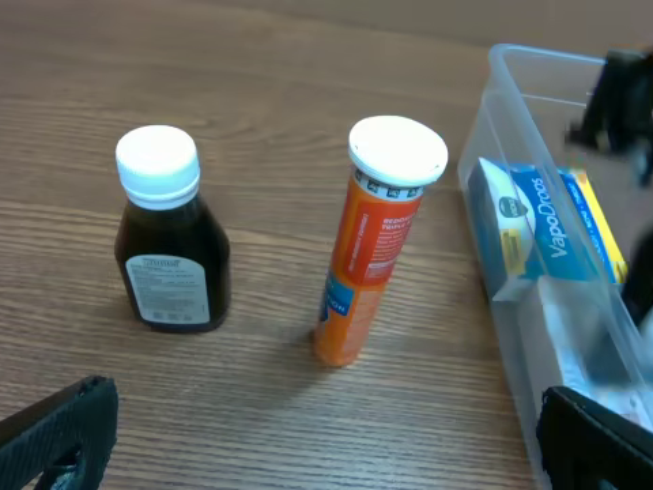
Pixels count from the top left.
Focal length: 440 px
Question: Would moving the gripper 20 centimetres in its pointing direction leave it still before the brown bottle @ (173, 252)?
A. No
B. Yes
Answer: A. No

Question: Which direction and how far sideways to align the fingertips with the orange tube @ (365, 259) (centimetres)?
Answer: 1.6 centimetres right

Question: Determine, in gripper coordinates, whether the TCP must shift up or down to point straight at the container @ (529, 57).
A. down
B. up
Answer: B. up

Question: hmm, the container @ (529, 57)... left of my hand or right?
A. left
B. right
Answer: B. right

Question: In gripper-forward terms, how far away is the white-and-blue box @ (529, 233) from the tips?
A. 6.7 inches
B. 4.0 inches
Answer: A. 6.7 inches

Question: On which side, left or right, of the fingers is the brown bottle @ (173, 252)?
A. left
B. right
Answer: A. left

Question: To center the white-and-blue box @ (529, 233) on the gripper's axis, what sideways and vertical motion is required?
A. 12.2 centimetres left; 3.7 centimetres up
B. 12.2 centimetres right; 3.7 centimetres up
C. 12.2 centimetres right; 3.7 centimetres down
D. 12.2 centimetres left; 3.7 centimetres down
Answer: C. 12.2 centimetres right; 3.7 centimetres down

